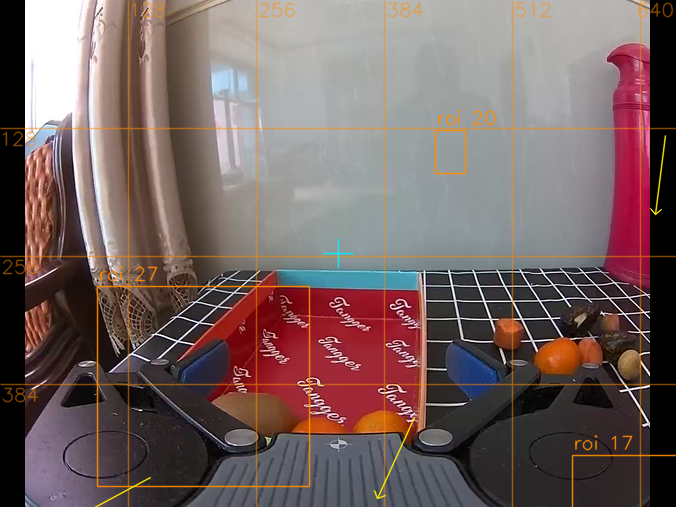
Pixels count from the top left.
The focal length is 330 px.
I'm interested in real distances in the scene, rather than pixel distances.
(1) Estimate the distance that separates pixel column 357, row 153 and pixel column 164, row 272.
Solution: About 417 millimetres apart.
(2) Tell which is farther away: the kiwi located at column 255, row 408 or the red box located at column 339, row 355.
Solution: The red box.
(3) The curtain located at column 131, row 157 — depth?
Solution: The depth is 492 millimetres.
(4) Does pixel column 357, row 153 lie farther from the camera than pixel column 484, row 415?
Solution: Yep
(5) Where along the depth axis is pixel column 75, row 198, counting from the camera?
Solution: Estimated at 528 millimetres.
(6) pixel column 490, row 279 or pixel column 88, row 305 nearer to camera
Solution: Looks like pixel column 490, row 279.
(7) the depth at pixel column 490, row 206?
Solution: 492 millimetres.
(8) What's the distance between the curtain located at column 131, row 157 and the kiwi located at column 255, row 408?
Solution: Approximately 517 millimetres.
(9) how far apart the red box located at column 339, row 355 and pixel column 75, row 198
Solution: Somewhere around 634 millimetres.
